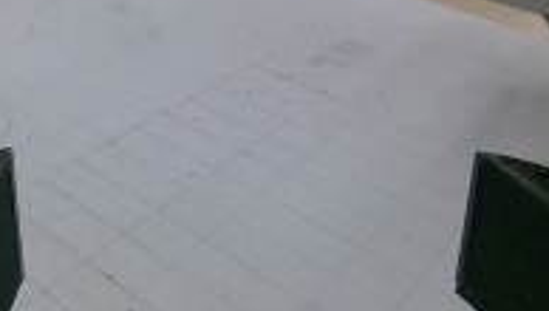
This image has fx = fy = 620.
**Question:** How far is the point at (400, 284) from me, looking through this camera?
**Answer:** 0.234 m

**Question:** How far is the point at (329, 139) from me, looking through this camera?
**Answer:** 0.307 m

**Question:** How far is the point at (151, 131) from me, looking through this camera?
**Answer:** 0.288 m

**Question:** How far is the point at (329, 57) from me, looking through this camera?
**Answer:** 0.383 m

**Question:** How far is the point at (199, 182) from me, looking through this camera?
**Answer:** 0.262 m

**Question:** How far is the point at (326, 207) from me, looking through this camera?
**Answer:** 0.264 m

